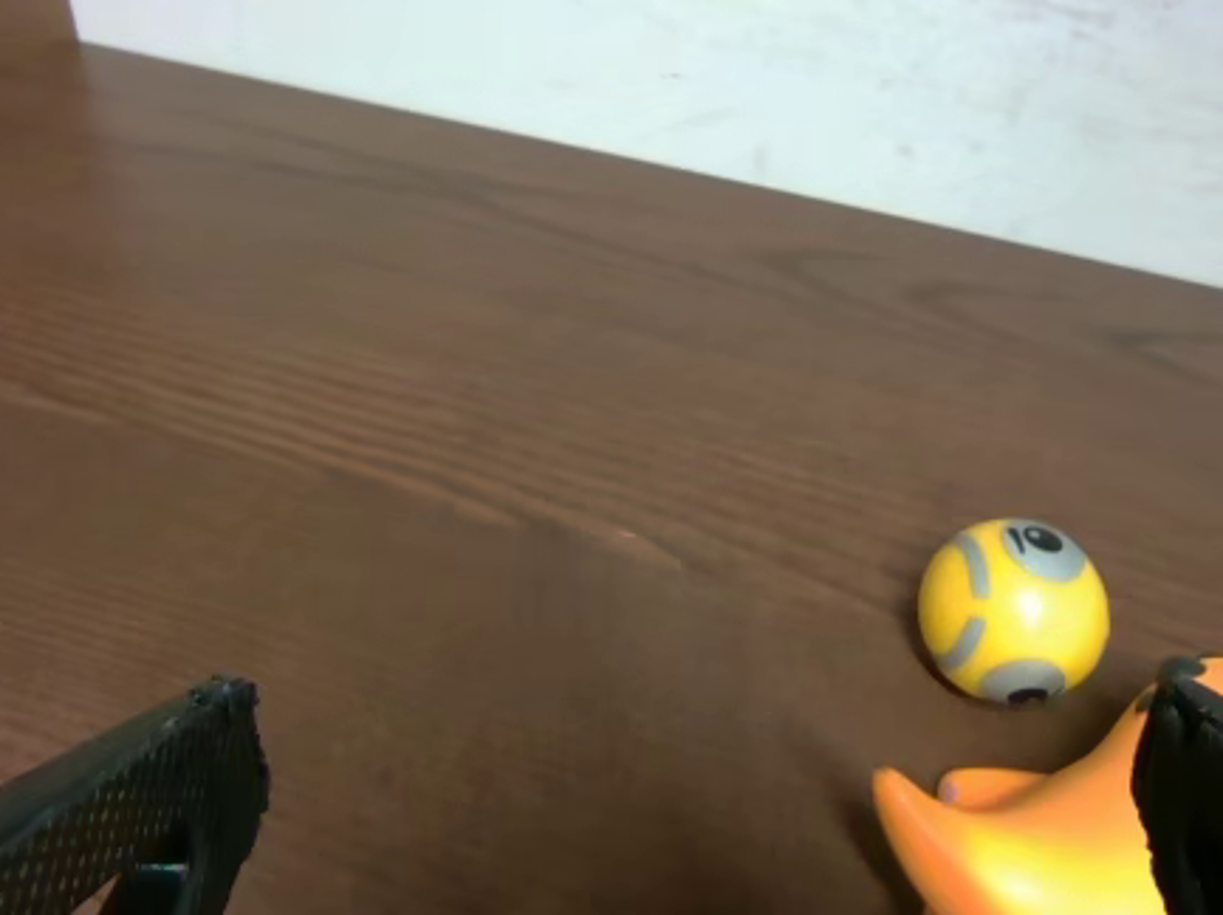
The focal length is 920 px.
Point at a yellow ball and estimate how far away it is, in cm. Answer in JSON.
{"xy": [1009, 591], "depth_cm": 27.3}
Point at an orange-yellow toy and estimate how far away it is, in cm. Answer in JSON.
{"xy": [1029, 842], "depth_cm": 20.2}
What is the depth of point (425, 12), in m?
0.60
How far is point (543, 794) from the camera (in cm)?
25.6
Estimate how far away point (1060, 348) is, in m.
0.50
